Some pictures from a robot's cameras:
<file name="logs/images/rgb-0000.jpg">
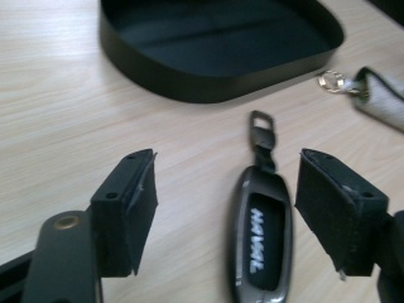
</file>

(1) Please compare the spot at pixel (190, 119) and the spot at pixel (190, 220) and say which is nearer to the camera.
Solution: the spot at pixel (190, 220)
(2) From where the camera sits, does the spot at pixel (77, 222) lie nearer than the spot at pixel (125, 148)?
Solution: yep
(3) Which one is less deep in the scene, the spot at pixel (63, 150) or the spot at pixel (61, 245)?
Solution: the spot at pixel (61, 245)
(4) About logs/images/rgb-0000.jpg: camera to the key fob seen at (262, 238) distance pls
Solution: 0.157 m
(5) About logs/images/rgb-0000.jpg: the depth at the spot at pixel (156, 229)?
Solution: 0.155 m
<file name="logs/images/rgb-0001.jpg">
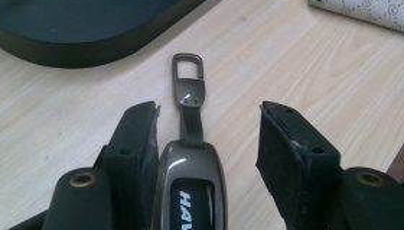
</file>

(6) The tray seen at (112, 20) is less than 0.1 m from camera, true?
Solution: nope
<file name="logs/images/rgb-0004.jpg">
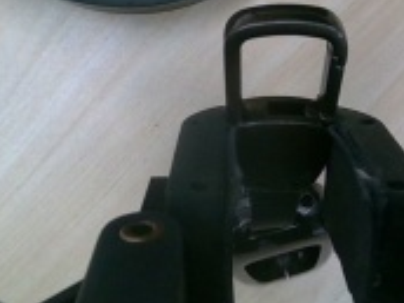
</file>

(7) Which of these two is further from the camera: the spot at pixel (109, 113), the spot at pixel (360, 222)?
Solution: the spot at pixel (109, 113)
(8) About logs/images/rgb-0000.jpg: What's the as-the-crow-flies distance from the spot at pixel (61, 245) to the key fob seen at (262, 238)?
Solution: 0.121 m
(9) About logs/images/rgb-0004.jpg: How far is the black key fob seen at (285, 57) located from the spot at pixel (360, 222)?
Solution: 0.134 m
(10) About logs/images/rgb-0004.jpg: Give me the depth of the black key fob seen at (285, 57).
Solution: 0.203 m
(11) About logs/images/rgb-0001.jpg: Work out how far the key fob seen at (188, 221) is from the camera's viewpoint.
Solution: 0.169 m
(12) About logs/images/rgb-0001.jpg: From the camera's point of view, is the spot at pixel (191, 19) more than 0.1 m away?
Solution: yep
